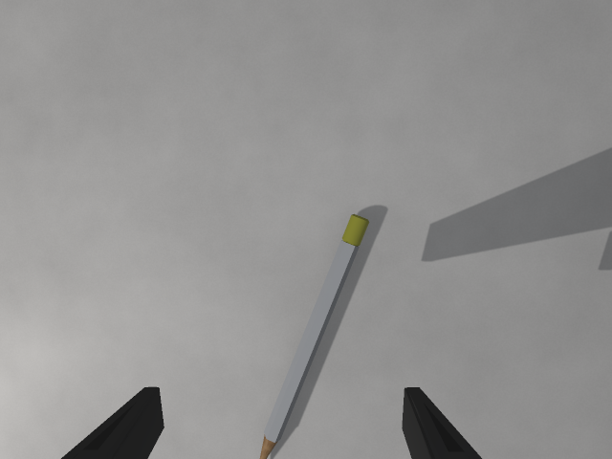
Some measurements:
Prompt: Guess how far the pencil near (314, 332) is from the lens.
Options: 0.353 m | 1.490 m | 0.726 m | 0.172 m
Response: 0.172 m

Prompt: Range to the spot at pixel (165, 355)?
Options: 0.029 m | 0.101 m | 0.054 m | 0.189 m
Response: 0.189 m

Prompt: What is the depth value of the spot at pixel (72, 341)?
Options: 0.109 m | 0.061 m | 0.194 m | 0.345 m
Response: 0.194 m

